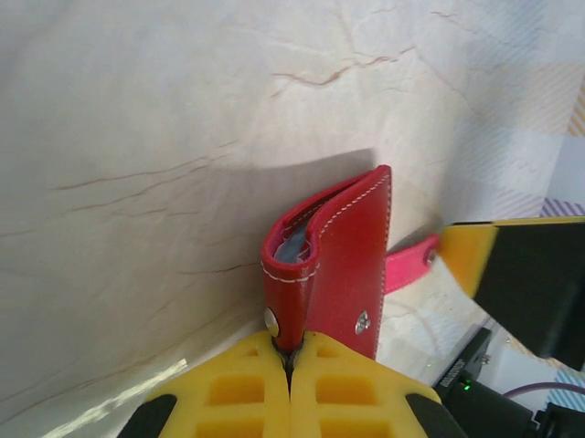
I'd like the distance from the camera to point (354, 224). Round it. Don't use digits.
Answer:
Eleven centimetres
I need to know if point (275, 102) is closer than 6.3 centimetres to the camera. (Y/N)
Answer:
N
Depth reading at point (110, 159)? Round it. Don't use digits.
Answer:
Six centimetres
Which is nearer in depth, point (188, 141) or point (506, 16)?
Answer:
Point (188, 141)
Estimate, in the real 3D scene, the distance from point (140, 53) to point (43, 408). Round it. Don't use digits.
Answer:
Seven centimetres
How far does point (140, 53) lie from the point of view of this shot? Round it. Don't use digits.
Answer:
Six centimetres
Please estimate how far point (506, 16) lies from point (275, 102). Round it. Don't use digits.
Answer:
Seventeen centimetres
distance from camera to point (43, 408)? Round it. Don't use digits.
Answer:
Seven centimetres
